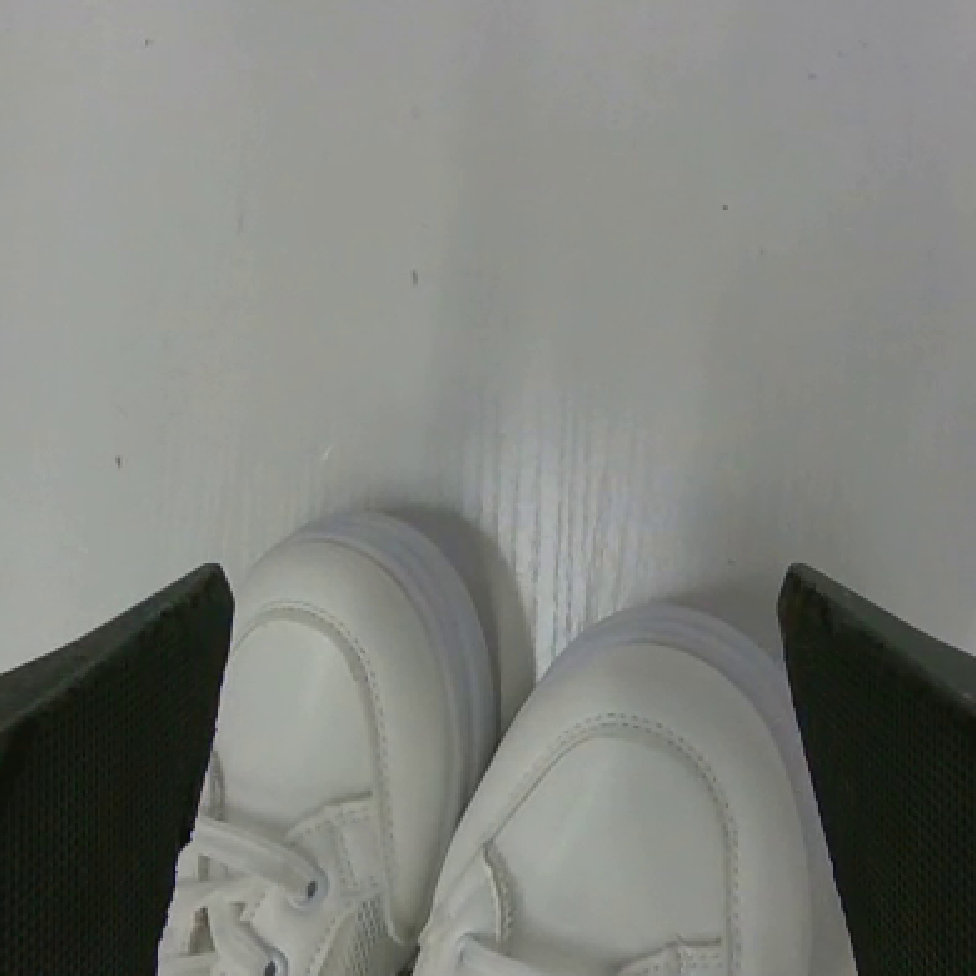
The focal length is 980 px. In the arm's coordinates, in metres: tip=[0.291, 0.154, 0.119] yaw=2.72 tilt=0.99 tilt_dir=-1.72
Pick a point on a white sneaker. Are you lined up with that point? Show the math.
White sneaker: at (621, 899)
Where the gripper would land if lowered straight down: (666, 560)
Offset right in the image ~ 0.000 m
Offset up in the image ~ -0.069 m
Image right, in the arm's axes = (cos(yaw), sin(yaw)) = (cos(2.72), sin(2.72)) = (-0.912, 0.409)
Image up, in the arm's axes = (-sin(yaw), cos(yaw)) = (-0.409, -0.912)
Move = offset right * image right + offset up * image up = 0.000 * (-0.912, 0.409) + (-0.069) * (-0.409, -0.912) = (0.028, 0.063) m
Goal = tip + move = (0.291, 0.154) + (0.028, 0.063) = (0.319, 0.217) m
Distance to move = sqrt(0.028**2 + 0.063**2) = 0.069 m
Lined up (within 0.02 m)? 0.069 >= 0.02, so no
